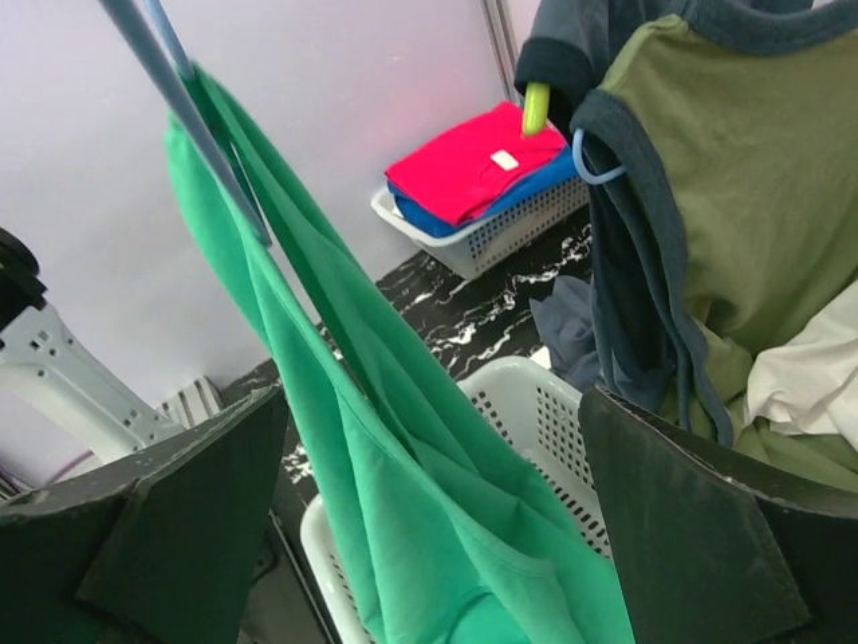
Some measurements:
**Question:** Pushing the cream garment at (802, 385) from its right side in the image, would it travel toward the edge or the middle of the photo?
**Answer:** The middle

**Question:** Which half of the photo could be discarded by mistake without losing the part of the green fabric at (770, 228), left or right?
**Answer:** Left

